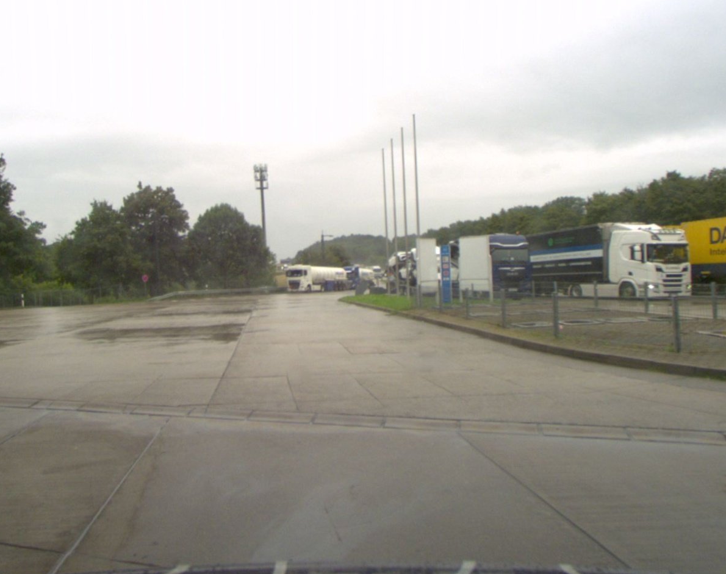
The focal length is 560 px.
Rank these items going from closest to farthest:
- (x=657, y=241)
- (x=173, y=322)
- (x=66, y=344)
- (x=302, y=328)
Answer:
(x=66, y=344) < (x=302, y=328) < (x=173, y=322) < (x=657, y=241)

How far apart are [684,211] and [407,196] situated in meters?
33.0

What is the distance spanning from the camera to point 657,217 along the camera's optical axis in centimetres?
5598

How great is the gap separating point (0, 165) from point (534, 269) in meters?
40.2

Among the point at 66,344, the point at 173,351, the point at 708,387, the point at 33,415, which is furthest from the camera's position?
the point at 66,344

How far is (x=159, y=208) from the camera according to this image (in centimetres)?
5559

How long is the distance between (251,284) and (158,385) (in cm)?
6276

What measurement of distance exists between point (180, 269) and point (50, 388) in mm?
51016

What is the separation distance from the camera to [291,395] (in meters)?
7.86

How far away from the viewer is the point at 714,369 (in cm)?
893

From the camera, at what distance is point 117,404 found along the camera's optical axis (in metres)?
7.17

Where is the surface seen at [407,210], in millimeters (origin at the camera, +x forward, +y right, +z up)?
(32229, 2137, 4317)

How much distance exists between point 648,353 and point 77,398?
929 cm

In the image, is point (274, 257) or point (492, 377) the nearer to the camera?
point (492, 377)

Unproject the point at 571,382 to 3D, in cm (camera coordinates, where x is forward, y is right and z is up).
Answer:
(891, 299, -142)

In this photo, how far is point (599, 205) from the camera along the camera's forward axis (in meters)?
61.6

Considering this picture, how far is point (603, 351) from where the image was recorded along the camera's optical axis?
35.6 feet

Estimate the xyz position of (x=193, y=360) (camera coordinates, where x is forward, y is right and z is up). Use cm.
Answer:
(1115, -364, -153)

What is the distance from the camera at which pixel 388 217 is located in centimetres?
3723

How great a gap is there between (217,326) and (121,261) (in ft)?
123

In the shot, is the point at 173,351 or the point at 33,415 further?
the point at 173,351

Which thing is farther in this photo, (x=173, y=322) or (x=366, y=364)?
(x=173, y=322)

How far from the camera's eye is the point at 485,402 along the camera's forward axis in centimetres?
746
